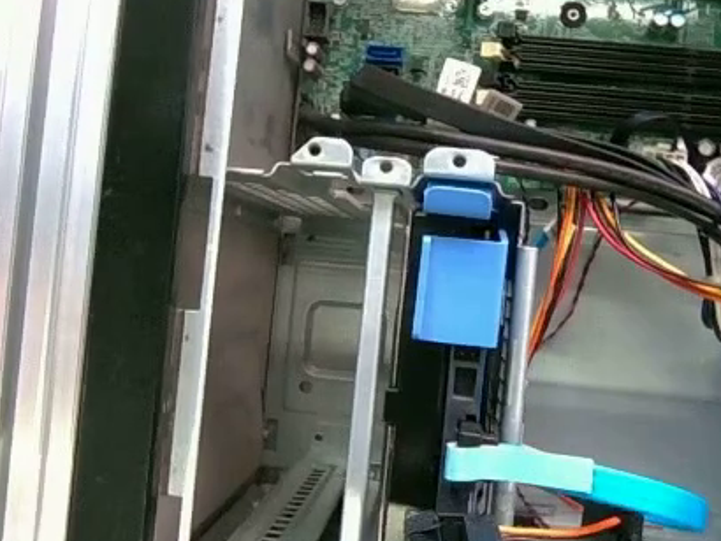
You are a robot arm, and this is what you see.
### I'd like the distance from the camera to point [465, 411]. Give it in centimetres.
Approx. 17.3 centimetres

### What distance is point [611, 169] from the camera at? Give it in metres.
Approx. 0.237 metres

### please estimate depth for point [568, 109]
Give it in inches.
Approx. 11.7 inches

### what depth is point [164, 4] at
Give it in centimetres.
Approx. 16.2 centimetres

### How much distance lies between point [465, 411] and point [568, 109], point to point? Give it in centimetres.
Approx. 17.4 centimetres

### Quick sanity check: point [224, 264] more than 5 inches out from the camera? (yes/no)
Yes

